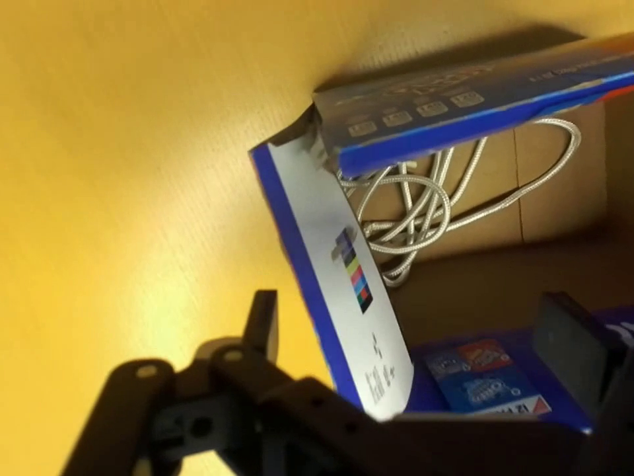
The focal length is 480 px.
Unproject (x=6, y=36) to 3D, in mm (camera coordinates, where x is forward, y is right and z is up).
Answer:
(379, -242, 157)

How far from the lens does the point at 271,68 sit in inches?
15.27

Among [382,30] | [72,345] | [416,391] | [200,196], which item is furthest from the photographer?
[72,345]

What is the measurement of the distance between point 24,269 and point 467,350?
39.1 cm

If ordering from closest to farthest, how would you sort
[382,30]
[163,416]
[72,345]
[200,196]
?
[163,416]
[382,30]
[200,196]
[72,345]

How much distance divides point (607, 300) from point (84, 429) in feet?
1.10

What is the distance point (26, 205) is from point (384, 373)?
13.85 inches

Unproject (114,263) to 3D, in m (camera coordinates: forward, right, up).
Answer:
(0.441, -0.184, -0.023)

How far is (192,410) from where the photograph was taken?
0.361 feet

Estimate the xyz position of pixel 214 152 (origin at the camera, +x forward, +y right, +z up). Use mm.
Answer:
(409, -86, 72)

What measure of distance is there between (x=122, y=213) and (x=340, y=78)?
0.22 meters

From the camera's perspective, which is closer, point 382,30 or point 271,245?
point 382,30

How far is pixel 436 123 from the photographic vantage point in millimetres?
181

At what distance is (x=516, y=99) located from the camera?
0.598ft

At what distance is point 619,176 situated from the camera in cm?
39.5

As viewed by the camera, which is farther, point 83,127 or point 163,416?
point 83,127

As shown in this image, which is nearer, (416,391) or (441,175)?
(416,391)

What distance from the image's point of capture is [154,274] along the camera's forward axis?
17.50 inches

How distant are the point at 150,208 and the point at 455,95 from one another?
0.30m

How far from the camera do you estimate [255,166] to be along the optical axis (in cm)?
18.6

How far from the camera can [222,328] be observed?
46.2cm

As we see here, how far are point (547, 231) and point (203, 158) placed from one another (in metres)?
0.31

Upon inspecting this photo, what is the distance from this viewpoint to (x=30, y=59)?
385mm
